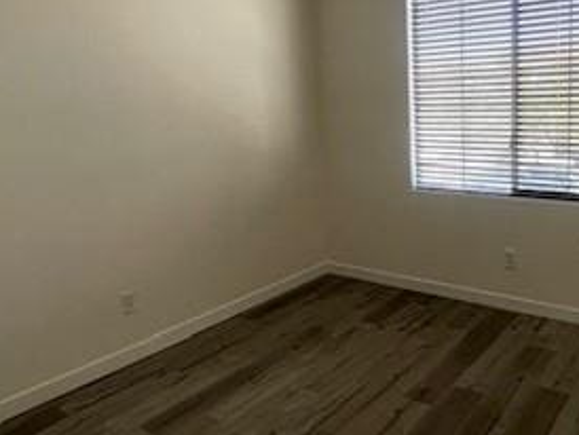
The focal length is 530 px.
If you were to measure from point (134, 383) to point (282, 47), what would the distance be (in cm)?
226

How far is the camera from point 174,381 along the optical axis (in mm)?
2961

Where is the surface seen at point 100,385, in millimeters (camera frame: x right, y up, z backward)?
(-905, -825, -3026)

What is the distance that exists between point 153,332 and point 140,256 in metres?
0.45

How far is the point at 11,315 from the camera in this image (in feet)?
9.07

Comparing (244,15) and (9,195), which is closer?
(9,195)

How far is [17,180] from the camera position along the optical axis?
2.71 meters

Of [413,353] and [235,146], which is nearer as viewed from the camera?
[413,353]

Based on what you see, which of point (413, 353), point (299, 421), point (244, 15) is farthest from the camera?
point (244, 15)

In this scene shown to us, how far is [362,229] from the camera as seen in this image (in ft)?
13.1

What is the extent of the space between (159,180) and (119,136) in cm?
34

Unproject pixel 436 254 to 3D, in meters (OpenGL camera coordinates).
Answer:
(1.04, -0.25, -3.59)

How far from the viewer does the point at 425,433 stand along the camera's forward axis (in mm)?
2241

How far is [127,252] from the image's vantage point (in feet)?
10.3

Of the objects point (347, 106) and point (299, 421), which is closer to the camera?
point (299, 421)

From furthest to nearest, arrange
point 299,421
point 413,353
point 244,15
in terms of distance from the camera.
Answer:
1. point 244,15
2. point 413,353
3. point 299,421

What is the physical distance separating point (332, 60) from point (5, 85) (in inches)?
82.7

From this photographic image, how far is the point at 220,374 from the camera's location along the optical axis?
296 centimetres

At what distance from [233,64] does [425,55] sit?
1.26m

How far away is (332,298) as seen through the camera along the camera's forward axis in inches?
150

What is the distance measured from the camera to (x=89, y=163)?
9.60 feet

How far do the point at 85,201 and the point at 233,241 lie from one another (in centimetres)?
100

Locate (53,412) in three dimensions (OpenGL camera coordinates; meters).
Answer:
(-1.04, -0.88, -2.82)
